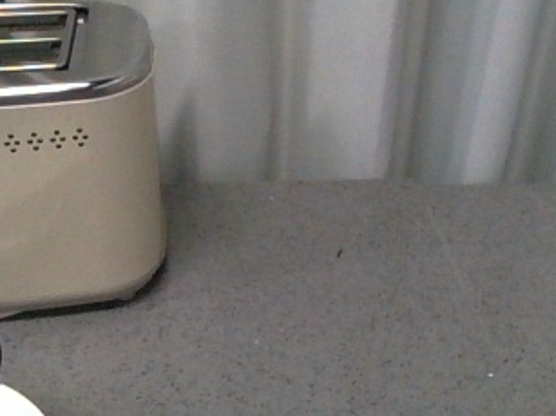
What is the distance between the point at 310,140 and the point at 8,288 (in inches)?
13.00

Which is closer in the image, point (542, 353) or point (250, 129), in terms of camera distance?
point (542, 353)

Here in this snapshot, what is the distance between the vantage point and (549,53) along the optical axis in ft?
2.159

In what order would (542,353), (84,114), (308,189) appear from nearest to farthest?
(84,114)
(542,353)
(308,189)

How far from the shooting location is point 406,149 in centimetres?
71.1

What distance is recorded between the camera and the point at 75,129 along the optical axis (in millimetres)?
421

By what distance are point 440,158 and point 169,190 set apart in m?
0.266

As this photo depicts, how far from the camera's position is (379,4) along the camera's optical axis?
1.929 feet

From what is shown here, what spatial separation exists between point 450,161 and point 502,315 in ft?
0.703

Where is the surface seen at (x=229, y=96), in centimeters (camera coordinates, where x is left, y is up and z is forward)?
(4.5, 10.1, 65.1)

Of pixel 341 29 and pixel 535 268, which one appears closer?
pixel 535 268

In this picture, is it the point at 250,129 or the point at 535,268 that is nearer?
the point at 535,268

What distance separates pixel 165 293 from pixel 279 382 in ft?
0.383

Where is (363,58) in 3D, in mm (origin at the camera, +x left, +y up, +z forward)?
(-72, 129, 621)

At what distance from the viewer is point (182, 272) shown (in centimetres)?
55.8

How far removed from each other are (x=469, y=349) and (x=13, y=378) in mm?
302

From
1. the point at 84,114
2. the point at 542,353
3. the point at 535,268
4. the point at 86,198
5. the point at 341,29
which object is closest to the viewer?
the point at 84,114

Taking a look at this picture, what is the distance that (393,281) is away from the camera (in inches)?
21.99

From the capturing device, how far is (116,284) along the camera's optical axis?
1.635ft

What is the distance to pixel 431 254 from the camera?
590 mm

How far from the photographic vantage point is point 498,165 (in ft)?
2.273

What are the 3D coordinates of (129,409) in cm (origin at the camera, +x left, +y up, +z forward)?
(9.2, -12.4, 44.5)

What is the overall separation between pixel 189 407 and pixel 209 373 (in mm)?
30
